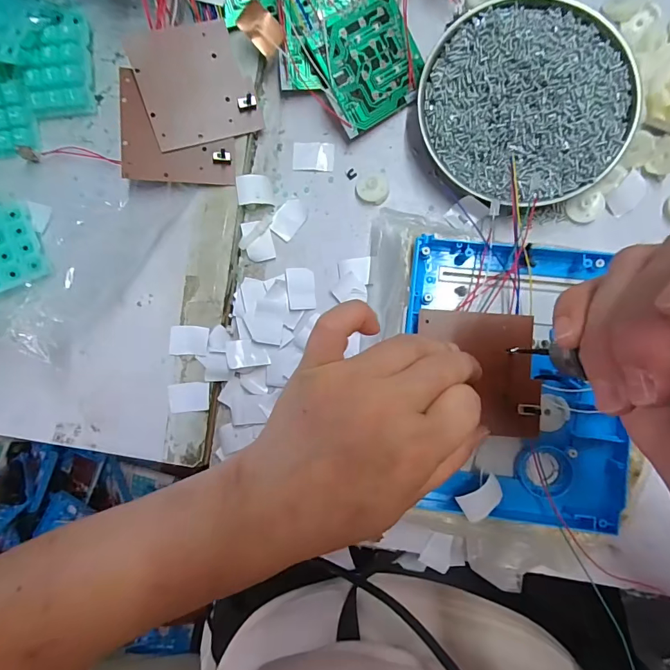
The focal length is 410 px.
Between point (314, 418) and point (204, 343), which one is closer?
point (314, 418)

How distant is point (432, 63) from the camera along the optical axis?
0.272m

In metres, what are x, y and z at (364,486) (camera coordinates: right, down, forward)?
(0.013, 0.065, 0.177)

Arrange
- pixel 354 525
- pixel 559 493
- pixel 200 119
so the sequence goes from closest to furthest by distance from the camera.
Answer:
pixel 354 525 → pixel 559 493 → pixel 200 119

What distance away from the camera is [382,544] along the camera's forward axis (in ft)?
0.951

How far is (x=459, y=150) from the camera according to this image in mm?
273

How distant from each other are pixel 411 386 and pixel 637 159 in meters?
0.236

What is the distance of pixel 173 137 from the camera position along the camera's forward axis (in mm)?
279

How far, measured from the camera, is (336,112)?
11.05 inches

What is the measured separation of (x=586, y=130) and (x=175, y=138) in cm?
26.6

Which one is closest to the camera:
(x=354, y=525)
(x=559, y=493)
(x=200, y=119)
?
(x=354, y=525)

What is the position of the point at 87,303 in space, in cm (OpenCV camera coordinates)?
(-18.0, -2.3, 29.7)

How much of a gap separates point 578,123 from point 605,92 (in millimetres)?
26

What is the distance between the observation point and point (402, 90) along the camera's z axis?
0.946 ft

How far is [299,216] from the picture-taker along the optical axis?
0.981 ft

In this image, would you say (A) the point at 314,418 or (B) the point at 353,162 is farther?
(B) the point at 353,162

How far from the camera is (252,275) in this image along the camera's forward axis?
30.0 centimetres

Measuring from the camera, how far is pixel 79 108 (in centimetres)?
29.4

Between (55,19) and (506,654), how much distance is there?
554 millimetres

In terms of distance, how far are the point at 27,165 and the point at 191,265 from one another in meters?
0.153

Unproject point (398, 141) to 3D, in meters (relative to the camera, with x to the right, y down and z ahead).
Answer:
(0.046, -0.139, 0.296)

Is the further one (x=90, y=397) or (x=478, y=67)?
(x=90, y=397)

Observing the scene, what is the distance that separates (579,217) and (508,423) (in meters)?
0.153
